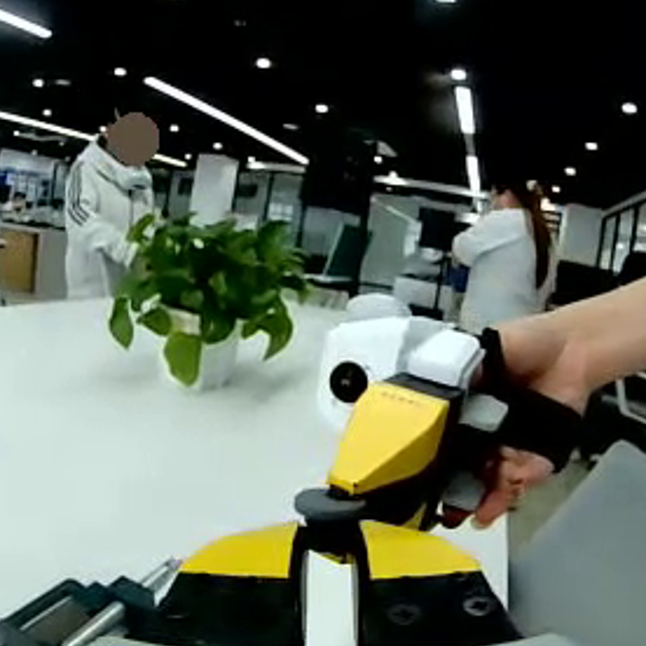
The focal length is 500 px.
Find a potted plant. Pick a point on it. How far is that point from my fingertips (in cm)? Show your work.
Where the fingertips would meet: at (335, 542), depth ≈ 11.6 cm
Potted plant: at (209, 286), depth ≈ 76.9 cm
Ahead = object depth − fingertip depth = 76.9 − 11.6 = 65.3 cm
Right of the fingertips ≈ -18.0 cm
Down from the fingertips ≈ -9.7 cm
Total distance = √(ahead² + right² + down²) = √(65.3² + (-18.0)² + (-9.7)²) = 68.4 cm
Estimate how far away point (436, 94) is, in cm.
456.5
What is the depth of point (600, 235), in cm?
545.0
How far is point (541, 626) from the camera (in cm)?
30.7
